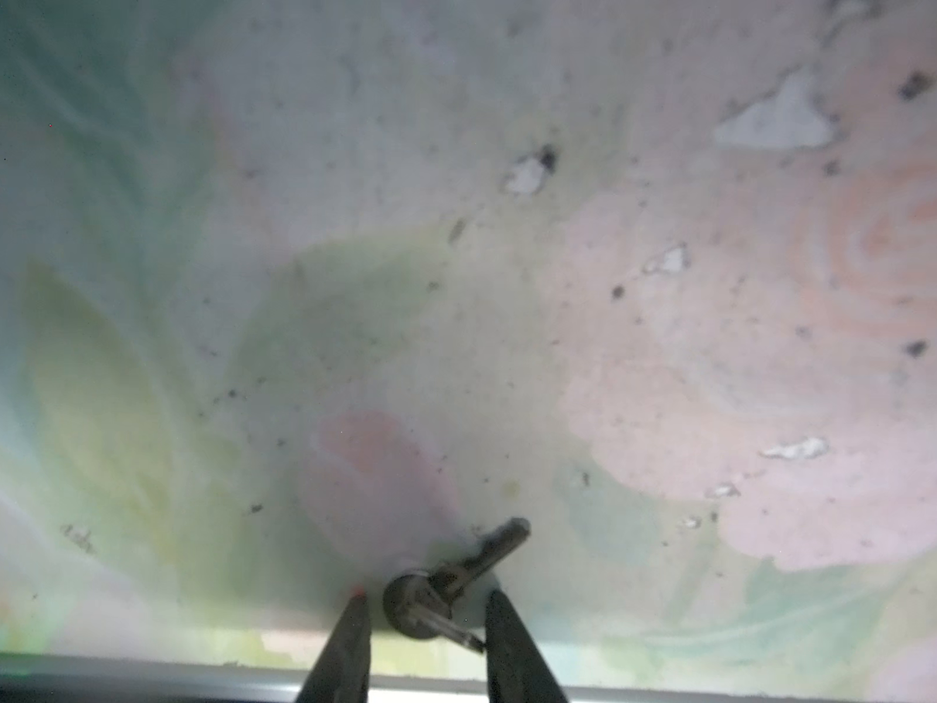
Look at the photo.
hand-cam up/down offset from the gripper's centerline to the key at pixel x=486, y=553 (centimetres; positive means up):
1.7
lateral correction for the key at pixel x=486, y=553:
right
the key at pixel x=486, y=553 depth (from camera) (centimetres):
8.8
